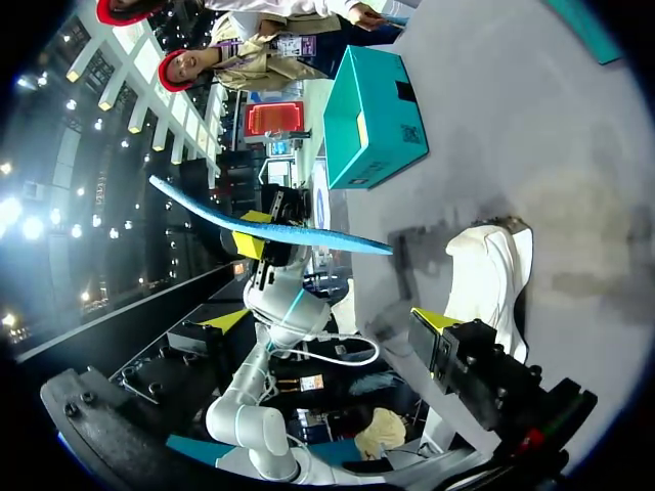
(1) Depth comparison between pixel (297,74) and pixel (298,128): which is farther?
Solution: Pixel (298,128)
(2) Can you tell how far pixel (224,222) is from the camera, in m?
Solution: Approx. 0.16 meters
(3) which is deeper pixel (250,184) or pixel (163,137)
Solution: Pixel (250,184)
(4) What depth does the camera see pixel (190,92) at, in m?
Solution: Approx. 5.40 meters
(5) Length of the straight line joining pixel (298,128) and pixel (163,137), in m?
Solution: Approx. 4.76 meters
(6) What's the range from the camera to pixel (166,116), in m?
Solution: Approx. 4.63 meters
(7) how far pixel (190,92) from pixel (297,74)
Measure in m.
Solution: Approx. 8.18 meters
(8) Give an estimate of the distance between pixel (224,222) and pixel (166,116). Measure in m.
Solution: Approx. 7.88 meters
